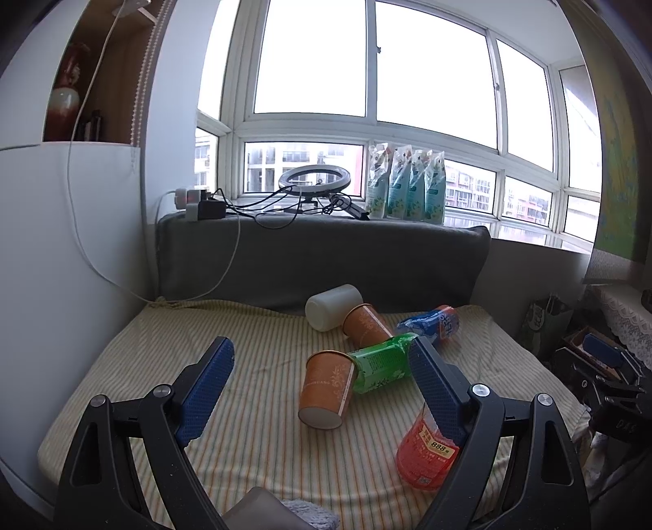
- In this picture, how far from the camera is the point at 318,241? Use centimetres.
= 53.3
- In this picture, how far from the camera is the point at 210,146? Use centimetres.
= 101.7
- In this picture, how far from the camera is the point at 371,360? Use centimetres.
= 31.3
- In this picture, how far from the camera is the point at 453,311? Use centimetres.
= 42.8
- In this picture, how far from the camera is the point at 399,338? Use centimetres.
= 35.6
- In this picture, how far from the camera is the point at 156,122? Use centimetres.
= 46.7
